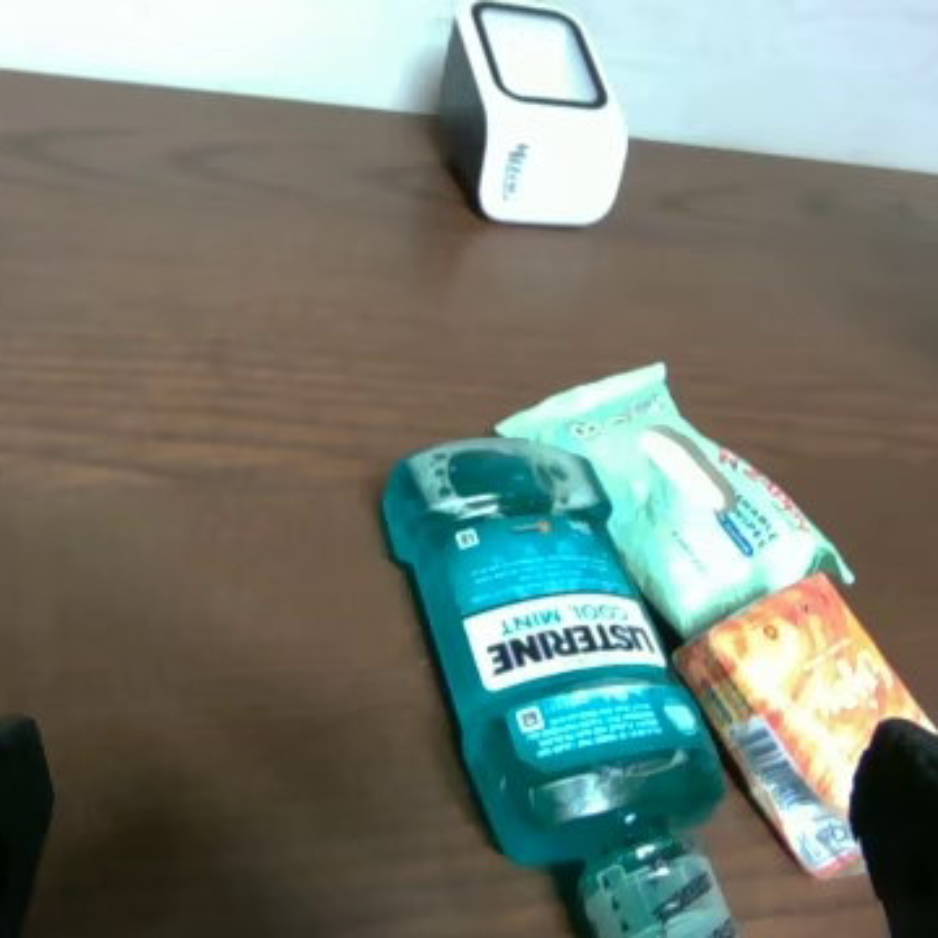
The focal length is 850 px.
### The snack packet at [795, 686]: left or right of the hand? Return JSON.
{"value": "right"}

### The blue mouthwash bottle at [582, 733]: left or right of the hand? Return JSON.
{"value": "right"}

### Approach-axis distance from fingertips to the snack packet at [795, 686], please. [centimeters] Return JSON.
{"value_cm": 11.6}

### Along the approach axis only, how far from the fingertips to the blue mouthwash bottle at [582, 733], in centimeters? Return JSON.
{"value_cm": 9.2}

